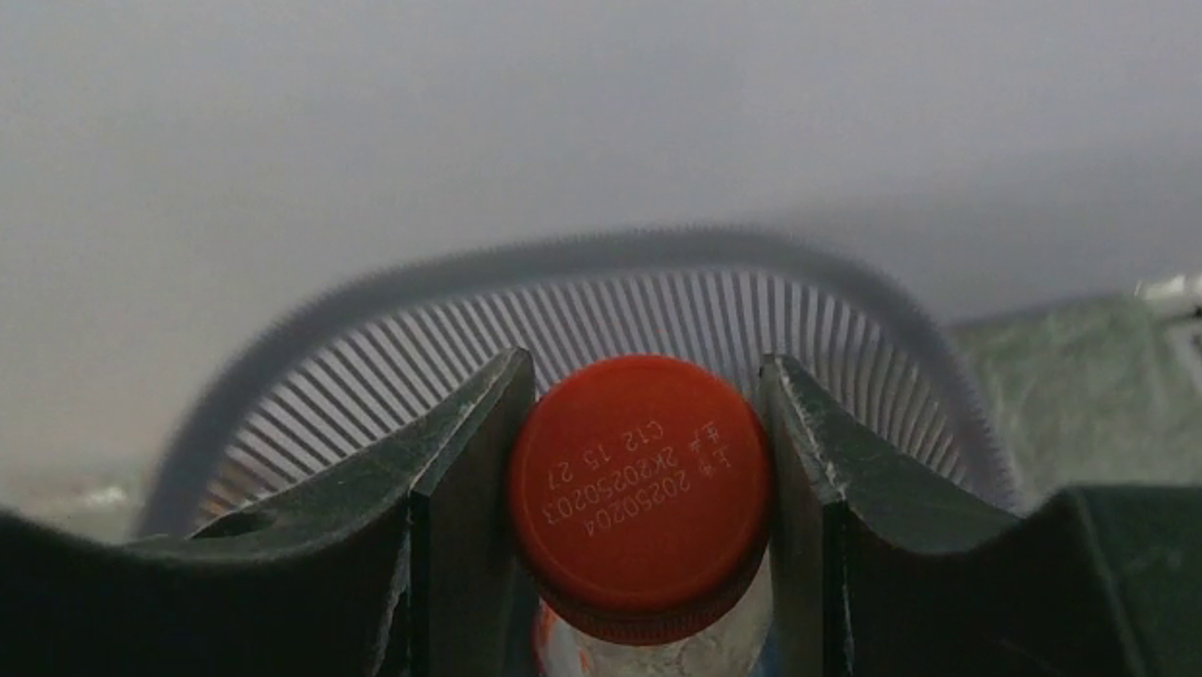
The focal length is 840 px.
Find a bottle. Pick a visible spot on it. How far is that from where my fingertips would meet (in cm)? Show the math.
Where the fingertips would meet: pixel (653, 373), depth ≈ 14.9 cm
Bottle: pixel (638, 474), depth ≈ 11.8 cm
Forward = object depth - fingertip depth = 11.8 - 14.9 = -3.1 cm
Right of the fingertips ≈ -0.1 cm
Down from the fingertips ≈ 1.0 cm
Distance = √(forward² + right² + down²) = √((-3.1)² + (-0.1)² + 1.0²) = 3.3 cm
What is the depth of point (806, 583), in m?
0.097
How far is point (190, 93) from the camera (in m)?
0.343
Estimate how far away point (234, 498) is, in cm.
27.1
